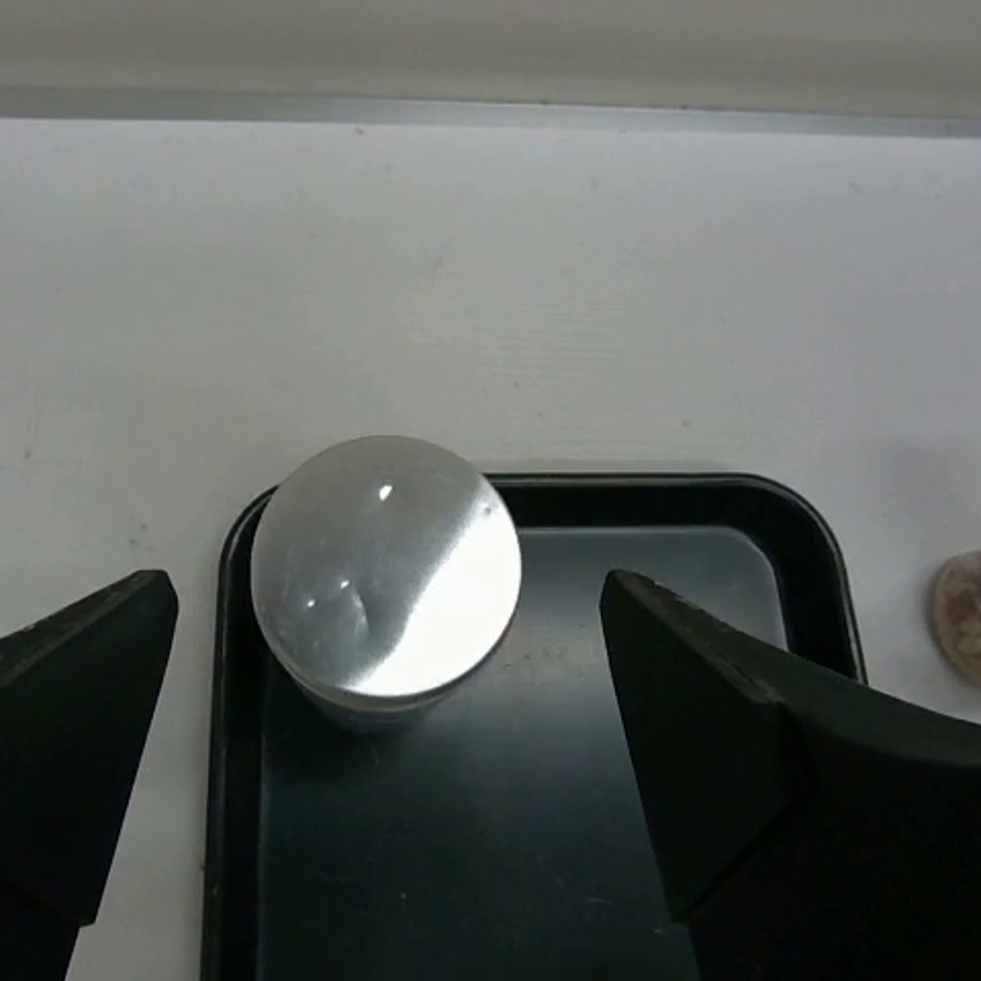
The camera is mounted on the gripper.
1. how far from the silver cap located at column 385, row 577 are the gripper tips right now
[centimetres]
1.7 cm
